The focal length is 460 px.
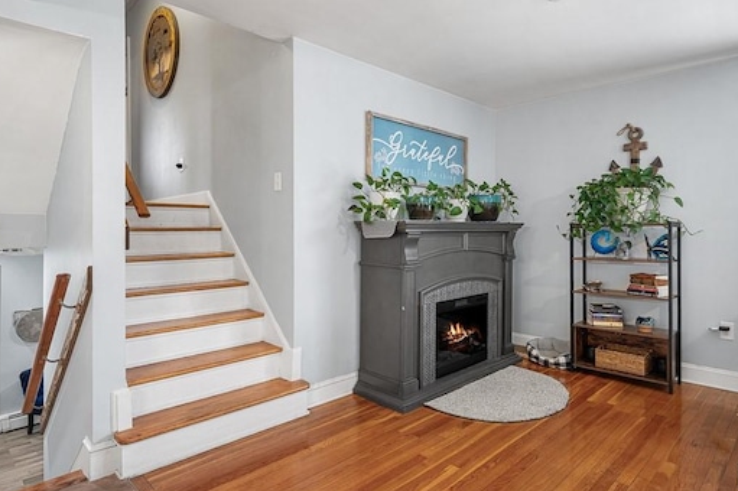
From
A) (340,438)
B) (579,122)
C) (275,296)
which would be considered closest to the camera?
(340,438)

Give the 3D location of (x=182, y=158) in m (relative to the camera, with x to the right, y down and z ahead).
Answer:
(-1.70, -0.80, 4.22)

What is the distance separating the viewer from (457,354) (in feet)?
11.3

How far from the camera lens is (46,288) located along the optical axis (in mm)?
3395

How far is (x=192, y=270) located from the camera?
334 cm

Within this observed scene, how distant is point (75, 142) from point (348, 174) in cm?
160

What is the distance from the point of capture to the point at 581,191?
3555mm

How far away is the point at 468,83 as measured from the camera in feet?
12.2

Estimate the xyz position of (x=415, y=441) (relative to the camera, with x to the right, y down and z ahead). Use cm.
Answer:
(25, 107, 251)

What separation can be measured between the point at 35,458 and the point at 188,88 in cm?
418

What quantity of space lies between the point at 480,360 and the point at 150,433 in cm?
234

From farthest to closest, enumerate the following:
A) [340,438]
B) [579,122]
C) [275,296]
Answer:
[579,122] → [275,296] → [340,438]

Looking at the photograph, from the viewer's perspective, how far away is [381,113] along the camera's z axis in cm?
342

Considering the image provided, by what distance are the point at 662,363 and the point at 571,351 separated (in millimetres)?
645

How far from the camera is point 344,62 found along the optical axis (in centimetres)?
316

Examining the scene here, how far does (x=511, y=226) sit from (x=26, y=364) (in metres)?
5.94

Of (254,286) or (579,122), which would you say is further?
(579,122)

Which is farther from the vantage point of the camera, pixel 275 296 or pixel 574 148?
pixel 574 148

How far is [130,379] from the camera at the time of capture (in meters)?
2.43

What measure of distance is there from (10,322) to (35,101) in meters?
4.38

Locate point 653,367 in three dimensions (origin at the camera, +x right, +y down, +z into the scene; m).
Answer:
(2.19, 0.94, 3.47)

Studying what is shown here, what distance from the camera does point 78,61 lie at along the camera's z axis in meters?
2.29

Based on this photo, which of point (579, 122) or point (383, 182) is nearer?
point (383, 182)
